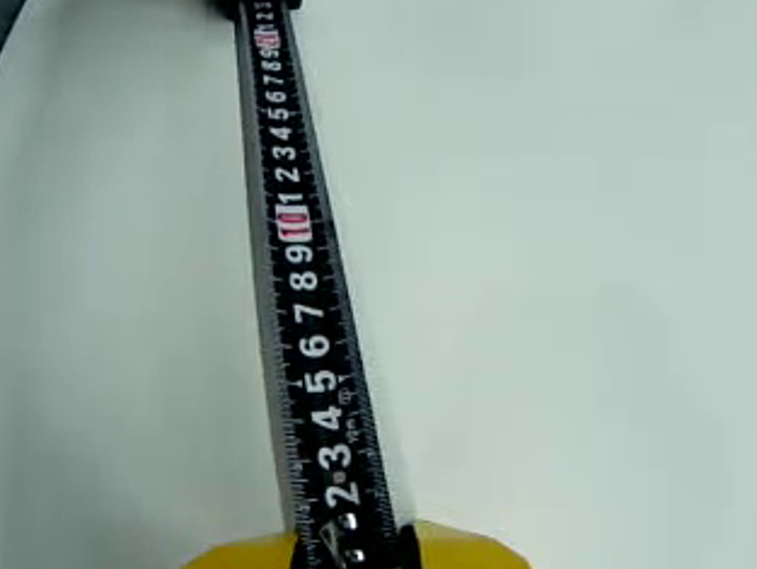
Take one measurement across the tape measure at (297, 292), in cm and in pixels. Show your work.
Physical size ≈ 2.5 cm
Opposite edges: (258, 301), (343, 283)
Apparent size = √((343 - 258)² + (301 - 283)²) = 87 px
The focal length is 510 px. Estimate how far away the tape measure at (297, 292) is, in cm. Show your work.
Depth = focal length × physical size / apparent size = 510 × 2.5 / 87 = 14.7 cm
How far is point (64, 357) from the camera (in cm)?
15.0
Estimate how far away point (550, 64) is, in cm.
20.0
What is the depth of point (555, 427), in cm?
13.5
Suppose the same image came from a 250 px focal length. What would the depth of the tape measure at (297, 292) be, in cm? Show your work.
Depth = focal length × physical size / apparent size = 250 × 2.5 / 87 = 7.2 cm
